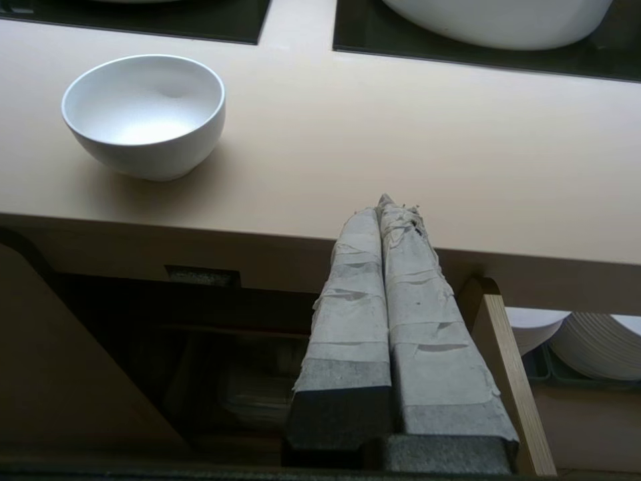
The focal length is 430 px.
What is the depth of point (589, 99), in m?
0.477
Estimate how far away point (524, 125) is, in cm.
43.8
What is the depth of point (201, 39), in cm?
48.9
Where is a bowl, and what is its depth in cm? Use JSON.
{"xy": [142, 105], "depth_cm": 36.3}
